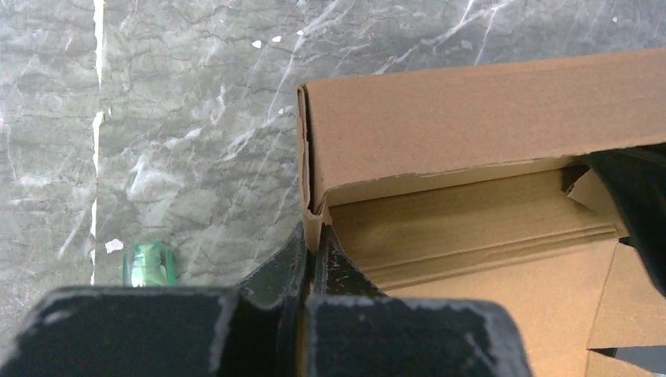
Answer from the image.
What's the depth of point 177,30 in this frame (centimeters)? Roughly 16.0 cm.
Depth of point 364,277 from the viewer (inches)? Roughly 3.5 in.
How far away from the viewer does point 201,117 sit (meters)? Roughly 0.169 m.
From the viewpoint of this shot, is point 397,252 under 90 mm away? Nope.
